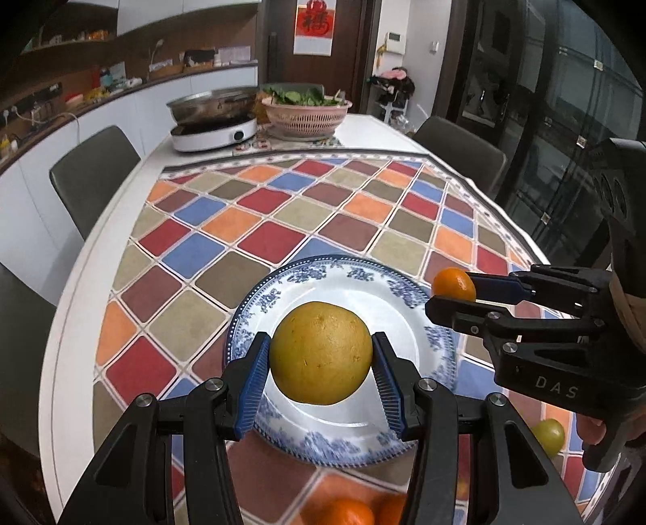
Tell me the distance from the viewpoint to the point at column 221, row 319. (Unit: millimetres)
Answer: Looks like 236 millimetres.
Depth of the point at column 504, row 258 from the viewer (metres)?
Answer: 0.345 metres.
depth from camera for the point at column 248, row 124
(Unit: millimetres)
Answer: I'd estimate 534 millimetres.
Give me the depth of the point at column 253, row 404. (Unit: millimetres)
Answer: 80 millimetres.
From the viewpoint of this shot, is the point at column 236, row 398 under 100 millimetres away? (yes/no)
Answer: yes
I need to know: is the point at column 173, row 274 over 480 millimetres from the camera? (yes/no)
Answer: no
